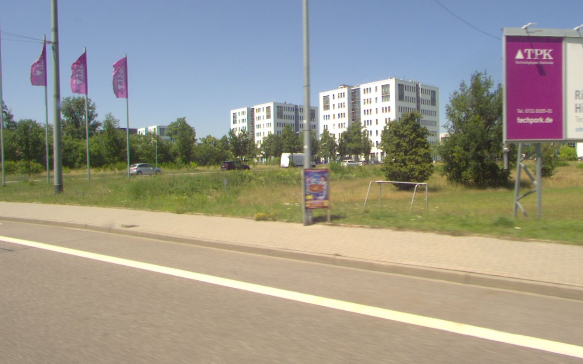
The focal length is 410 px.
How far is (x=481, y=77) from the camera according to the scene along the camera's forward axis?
48.0 m

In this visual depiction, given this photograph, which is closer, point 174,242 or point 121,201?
point 174,242

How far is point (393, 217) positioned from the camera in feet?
31.7

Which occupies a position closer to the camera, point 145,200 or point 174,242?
point 174,242

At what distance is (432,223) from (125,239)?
6492mm

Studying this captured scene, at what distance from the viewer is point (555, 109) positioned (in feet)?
47.8

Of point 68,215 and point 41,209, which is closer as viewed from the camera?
point 68,215

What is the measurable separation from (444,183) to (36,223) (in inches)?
2019

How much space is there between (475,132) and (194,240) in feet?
142

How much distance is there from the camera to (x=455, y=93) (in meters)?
50.2

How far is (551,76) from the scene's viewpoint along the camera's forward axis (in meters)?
14.5

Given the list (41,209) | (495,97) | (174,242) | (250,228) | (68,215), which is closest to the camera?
(174,242)

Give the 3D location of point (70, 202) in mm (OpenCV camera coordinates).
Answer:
(-8303, 718, 15947)

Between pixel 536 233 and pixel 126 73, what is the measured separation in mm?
41733

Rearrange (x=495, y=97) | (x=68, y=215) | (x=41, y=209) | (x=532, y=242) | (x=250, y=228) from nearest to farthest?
(x=532, y=242)
(x=250, y=228)
(x=68, y=215)
(x=41, y=209)
(x=495, y=97)

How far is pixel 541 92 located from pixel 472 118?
108 ft

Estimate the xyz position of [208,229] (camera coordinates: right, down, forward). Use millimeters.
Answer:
(-1825, 1003, 9182)

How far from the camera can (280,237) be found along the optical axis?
8.06 meters

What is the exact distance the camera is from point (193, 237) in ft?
27.6

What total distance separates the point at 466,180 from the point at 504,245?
4188 centimetres

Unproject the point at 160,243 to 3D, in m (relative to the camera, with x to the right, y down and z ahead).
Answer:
(-2.56, 1.15, 8.27)

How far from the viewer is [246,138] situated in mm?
56209

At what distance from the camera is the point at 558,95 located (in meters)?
14.6
